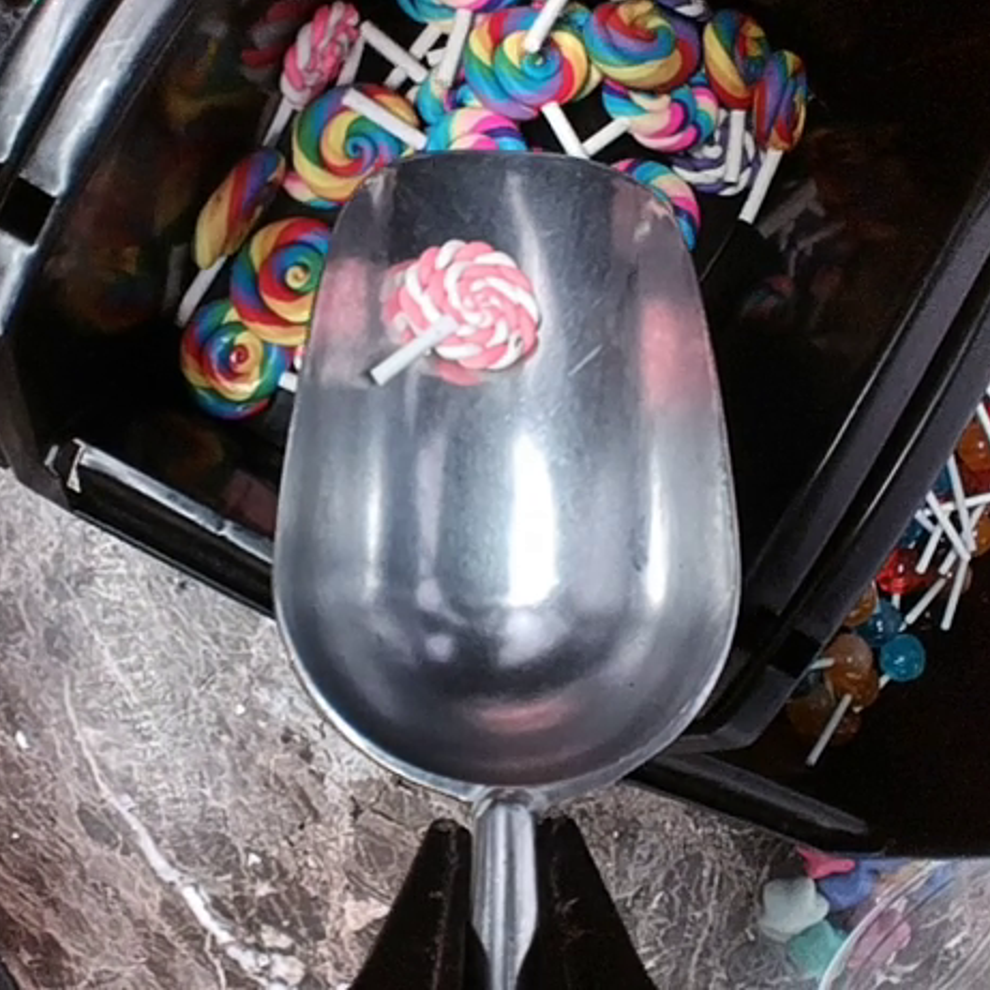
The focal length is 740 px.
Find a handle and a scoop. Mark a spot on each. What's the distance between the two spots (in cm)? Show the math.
Handle: at (504, 819), depth ≈ 7.4 cm
Scoop: at (508, 556), depth ≈ 9.3 cm
Gap in the image plane ≈ 2.7 cm
Depth gap = 9.3 - 7.4 = 1.9 cm
Distance = √(gap in the image plane² + depth gap²) = √(2.7² + 1.9²) = 3.3 cm
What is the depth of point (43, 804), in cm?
16.1
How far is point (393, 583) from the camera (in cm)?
9.1
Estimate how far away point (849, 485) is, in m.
0.103
